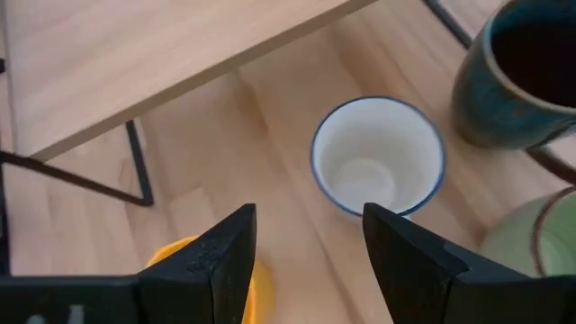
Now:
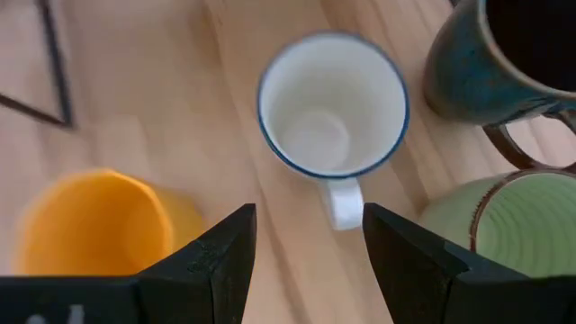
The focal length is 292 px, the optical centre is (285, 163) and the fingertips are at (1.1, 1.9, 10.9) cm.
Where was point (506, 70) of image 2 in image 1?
[526, 101]
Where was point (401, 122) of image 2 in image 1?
[440, 160]
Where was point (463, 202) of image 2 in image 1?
[520, 225]
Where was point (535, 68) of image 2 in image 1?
[557, 96]
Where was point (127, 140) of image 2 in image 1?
[197, 209]
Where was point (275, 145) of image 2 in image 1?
[330, 194]
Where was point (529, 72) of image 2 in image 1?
[551, 99]
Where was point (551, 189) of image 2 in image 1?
out of view
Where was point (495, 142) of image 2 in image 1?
[541, 162]
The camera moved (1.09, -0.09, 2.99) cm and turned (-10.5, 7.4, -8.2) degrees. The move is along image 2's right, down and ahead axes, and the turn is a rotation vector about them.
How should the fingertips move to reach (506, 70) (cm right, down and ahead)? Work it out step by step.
In image 1: (526, 101)
Lens distortion: small
With the camera's turn undone = (526, 101) rotated by (10.5, -7.4, 8.2) degrees = (487, 83)
Disparity in x = 487 - 506 = -19 px
Pixels from centre = 487 - 285 = 202 px
Depth = (focal length × move right - pixels from centre × move ahead) / disparity = (292 × 1.09 - 202 × 2.99) / (-19) = (318.28 - 603.98) / (-19) = -285.7 / (-19) = 15.0 cm
Right of the camera ≈ 11.5 cm
Down from the camera ≈ -4.9 cm
Offset = (right, down, depth) - fingertips = (11.5, -4.9, 15.0) - (1.1, 1.9, 10.9) = (10.4, -6.8, 4.1) cm
Would closing now pinch that exact spot? no
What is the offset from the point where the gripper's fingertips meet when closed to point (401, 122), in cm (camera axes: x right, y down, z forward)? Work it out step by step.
In image 1: (440, 160)
Lens distortion: small
With the camera's turn undone = (440, 160) rotated by (10.5, -7.4, 8.2) degrees = (399, 126)
Disparity in y = 126 - 122 = 4 px, too small to triangulate
Depth ≈ 16.1 cm
Right of the camera = (x - centre x) × depth / focal length = (401 - 285) × 16.1 / 292 = 6.4 cm
Down from the camera = (y - centre y) × depth / focal length = (122 - 163) × 16.1 / 292 = -2.3 cm
Offset = (right, down, depth) - fingertips = (6.4, -2.3, 16.1) - (1.1, 1.9, 10.9) = (5.3, -4.2, 5.2) cm
Would closing now pinch that exact spot? no
